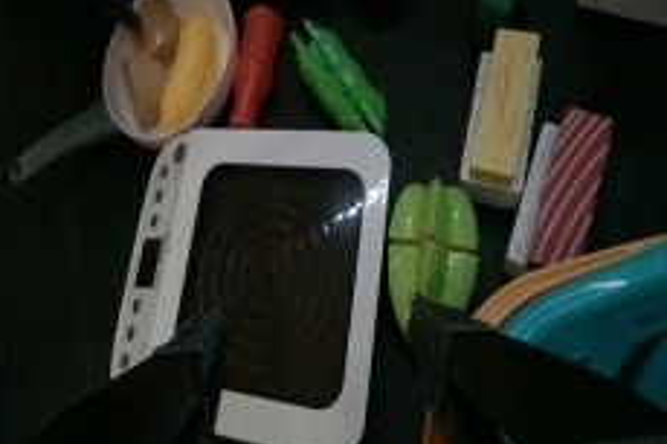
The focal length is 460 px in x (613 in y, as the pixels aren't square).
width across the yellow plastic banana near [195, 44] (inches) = 1.1
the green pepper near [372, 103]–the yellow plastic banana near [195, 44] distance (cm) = 15.9
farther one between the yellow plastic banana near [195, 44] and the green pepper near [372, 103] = yellow plastic banana
